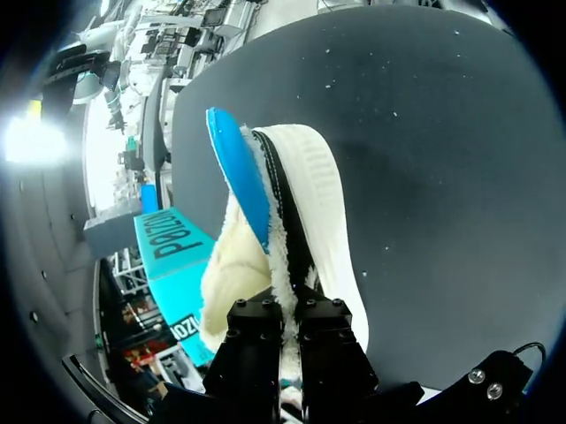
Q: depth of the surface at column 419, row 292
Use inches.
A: 4.7 in
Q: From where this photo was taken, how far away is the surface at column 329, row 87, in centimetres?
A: 13.3 cm
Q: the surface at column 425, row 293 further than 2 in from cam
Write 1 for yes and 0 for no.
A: 1
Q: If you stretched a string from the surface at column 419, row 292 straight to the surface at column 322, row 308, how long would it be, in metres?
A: 0.103 m
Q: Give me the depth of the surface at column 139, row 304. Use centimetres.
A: 249.6 cm
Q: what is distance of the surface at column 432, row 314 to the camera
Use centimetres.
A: 11.1 cm
